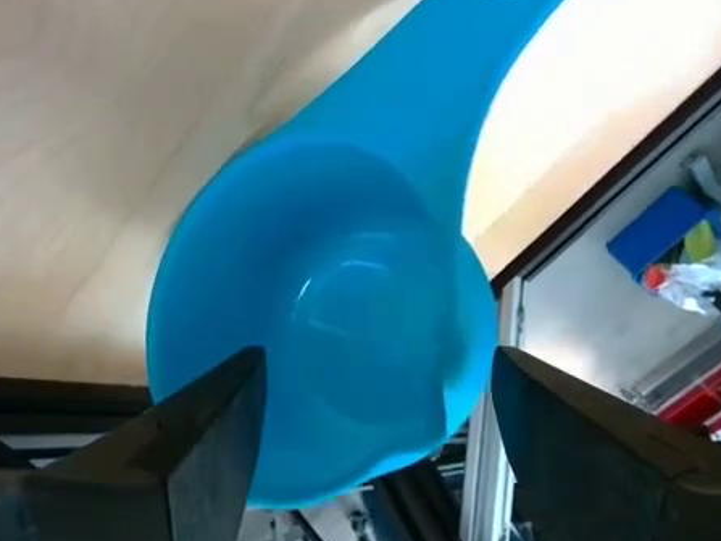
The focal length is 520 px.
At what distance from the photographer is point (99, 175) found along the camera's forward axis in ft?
0.399

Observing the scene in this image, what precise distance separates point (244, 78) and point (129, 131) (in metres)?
0.030

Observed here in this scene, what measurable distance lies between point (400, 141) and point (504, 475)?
211 mm

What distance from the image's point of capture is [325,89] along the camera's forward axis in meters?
0.137

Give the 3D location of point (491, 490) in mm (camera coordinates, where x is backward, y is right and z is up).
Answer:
(-271, 67, -113)

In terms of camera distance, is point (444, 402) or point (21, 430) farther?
point (21, 430)

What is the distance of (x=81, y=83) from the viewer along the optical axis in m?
0.105

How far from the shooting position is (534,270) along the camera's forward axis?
284mm

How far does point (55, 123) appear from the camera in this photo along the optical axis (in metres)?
0.108

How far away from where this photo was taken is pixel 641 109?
0.229 metres

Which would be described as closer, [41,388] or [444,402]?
[444,402]

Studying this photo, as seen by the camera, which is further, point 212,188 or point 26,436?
point 26,436

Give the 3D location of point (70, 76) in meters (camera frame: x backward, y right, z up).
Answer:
(-0.103, -0.059, 0.039)

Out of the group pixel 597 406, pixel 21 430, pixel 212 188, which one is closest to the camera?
pixel 597 406

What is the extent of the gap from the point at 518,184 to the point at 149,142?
0.504ft

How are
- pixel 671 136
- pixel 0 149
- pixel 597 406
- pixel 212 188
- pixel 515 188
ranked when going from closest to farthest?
pixel 597 406, pixel 0 149, pixel 212 188, pixel 515 188, pixel 671 136

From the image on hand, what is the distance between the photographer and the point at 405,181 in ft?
0.416

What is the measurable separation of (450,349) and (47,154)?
10.1 centimetres

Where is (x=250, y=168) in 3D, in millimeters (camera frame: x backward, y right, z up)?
(-129, -27, 25)

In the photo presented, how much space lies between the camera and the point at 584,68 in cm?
18.8

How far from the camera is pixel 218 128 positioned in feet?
0.424

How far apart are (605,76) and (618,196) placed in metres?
0.093

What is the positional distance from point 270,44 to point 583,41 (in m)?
0.112
